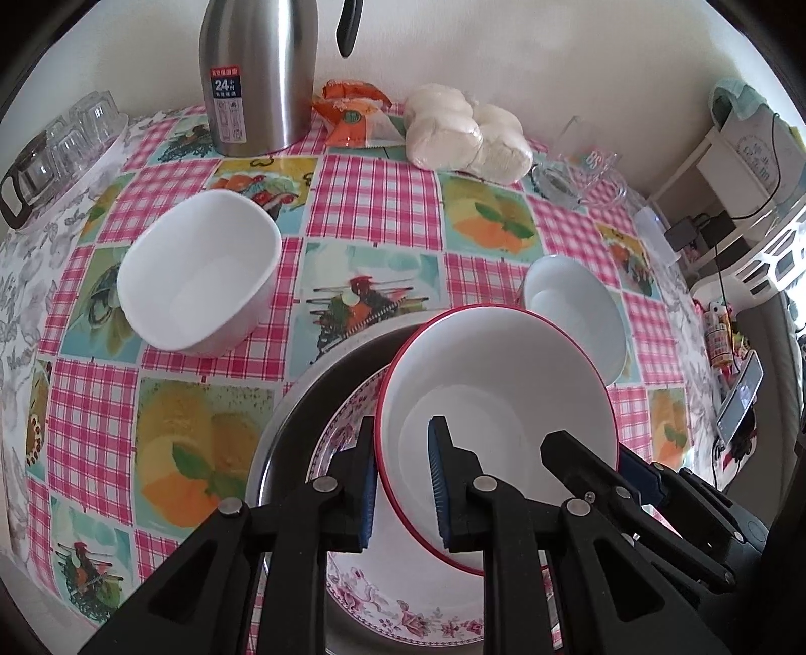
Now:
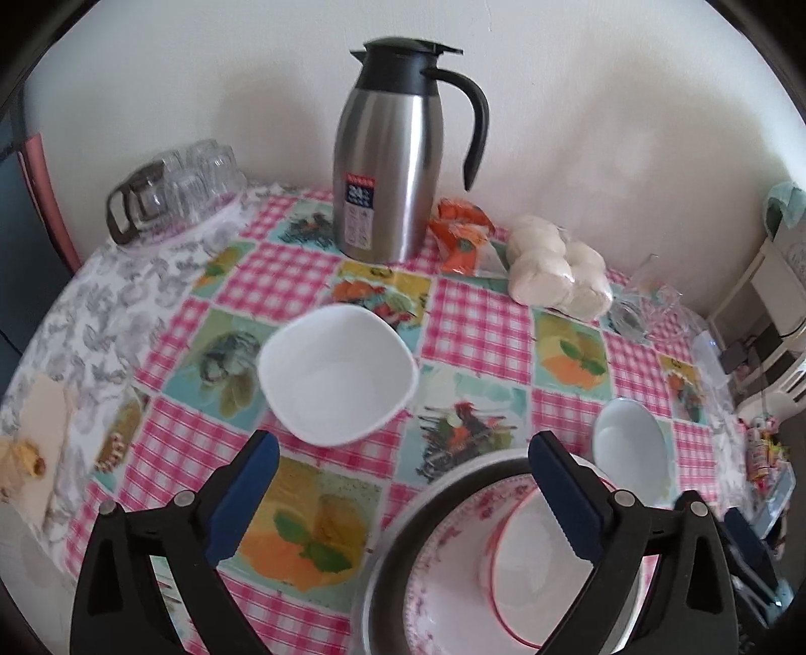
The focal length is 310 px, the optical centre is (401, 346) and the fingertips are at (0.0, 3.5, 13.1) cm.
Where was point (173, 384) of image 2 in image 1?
[67, 340]
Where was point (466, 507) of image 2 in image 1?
[358, 397]
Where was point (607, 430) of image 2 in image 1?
[543, 293]
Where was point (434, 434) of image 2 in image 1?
[328, 317]
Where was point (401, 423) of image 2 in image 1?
[288, 312]
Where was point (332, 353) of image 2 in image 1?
[199, 251]
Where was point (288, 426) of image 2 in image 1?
[144, 338]
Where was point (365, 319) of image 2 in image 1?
[227, 201]
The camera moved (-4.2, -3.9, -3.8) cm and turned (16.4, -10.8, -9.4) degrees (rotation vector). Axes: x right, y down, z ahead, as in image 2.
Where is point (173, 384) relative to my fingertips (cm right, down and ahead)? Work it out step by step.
In image 1: (67, 340)
Lens distortion: too large to triangulate
Depth ≈ 25.2 cm
Right of the camera ≈ -23.3 cm
Down from the camera ≈ 3.8 cm
Offset = (right, down, depth) − fingertips = (-23.3, 3.8, 25.2) − (0.0, 3.5, 13.1) = (-23.3, 0.3, 12.1) cm
Would the fingertips close on that exact spot? no
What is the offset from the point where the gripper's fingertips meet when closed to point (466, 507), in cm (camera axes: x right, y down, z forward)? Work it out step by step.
In image 1: (358, 397)
Lens distortion: too large to triangulate
Depth ≈ 17.8 cm
Right of the camera ≈ 4.2 cm
Down from the camera ≈ 10.4 cm
Offset = (right, down, depth) − fingertips = (4.2, 10.4, 17.8) − (0.0, 3.5, 13.1) = (4.2, 6.9, 4.7) cm
Would the fingertips close on that exact spot? no
